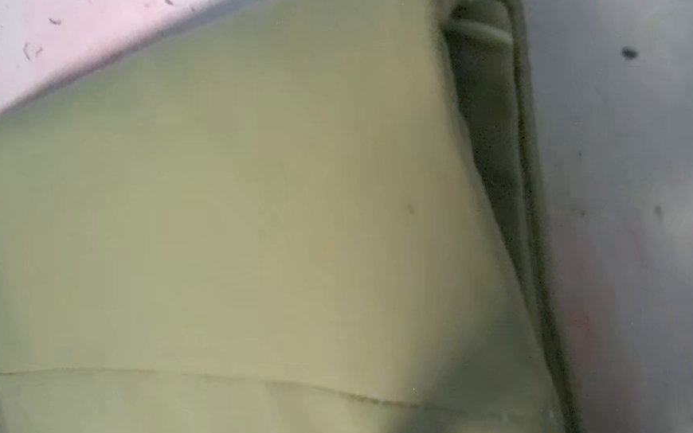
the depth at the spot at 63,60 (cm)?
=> About 24.1 centimetres
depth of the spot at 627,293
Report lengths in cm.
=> About 8.5 centimetres
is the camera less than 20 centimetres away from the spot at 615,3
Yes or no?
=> Yes
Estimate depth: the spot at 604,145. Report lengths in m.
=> About 0.086 metres
